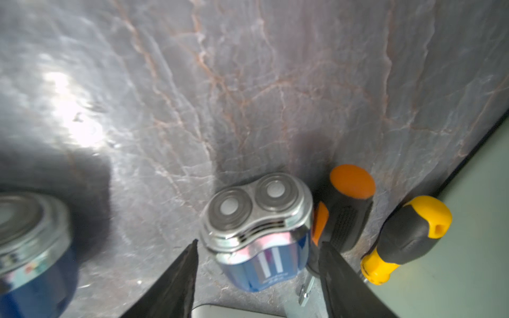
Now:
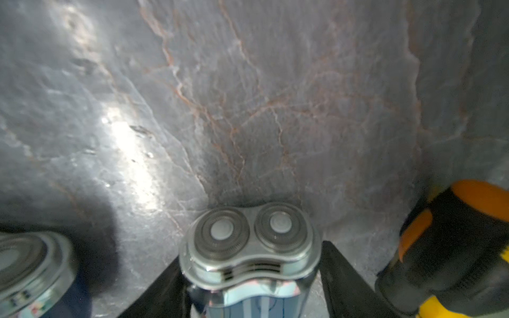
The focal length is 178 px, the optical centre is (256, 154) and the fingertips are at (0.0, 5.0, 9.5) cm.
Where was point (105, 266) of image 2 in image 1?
[95, 233]
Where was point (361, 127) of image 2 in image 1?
[345, 111]
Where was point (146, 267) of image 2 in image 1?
[139, 233]
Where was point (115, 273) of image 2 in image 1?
[105, 240]
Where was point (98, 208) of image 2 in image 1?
[98, 169]
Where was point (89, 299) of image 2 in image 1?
[77, 266]
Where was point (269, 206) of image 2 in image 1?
[265, 178]
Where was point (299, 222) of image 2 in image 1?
[291, 185]
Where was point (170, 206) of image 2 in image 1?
[173, 171]
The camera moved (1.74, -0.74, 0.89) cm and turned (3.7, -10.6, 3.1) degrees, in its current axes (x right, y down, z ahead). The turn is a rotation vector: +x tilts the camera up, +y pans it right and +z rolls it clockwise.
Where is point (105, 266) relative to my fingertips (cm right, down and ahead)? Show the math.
Match in image 1: (95, 233)
Lens distortion: small
Corrected for the turn = (95, 233) rotated by (-3.7, 10.6, -3.1) degrees = (147, 243)
Shift in x = 147 - 105 = 42 px
Pixels from centre = 147 - 256 = -109 px
Depth = (focal length * move right - pixels from centre * move ahead) / shift = (178 * 1.74 - (-109) * 0.89) / 42 = (309.72 - (-97.01)) / 42 = 406.73 / 42 = 9.7 cm
Right of the camera ~ -8.2 cm
Down from the camera ~ 5.7 cm
Offset = (right, down, depth) - fingertips = (-8.2, 5.7, 9.7) - (0.0, 5.0, 9.5) = (-8.2, 0.7, 0.2) cm
If I closed now, would that point be between the fingertips? no
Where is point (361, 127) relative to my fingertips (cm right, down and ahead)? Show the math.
Match in image 1: (345, 111)
Lens distortion: small
Corrected for the turn = (345, 111) rotated by (-3.7, 10.6, -3.1) degrees = (387, 112)
Shift in x = 387 - 361 = 26 px
Pixels from centre = 387 - 256 = 131 px
Depth = (focal length * move right - pixels from centre * move ahead) / shift = (178 * 1.74 - 131 * 0.89) / 26 = (309.72 - 116.59) / 26 = 193.13 / 26 = 7.4 cm
Right of the camera = (x - centre x) * depth / focal length = (361 - 256) * 7.4 / 178 = 4.4 cm
Down from the camera = (y - centre y) * depth / focal length = (127 - 154) * 7.4 / 178 = -1.1 cm
Offset = (right, down, depth) - fingertips = (4.4, -1.1, 7.4) - (0.0, 5.0, 9.5) = (4.4, -6.1, -2.1) cm
If I closed now, would that point be between the fingertips? no
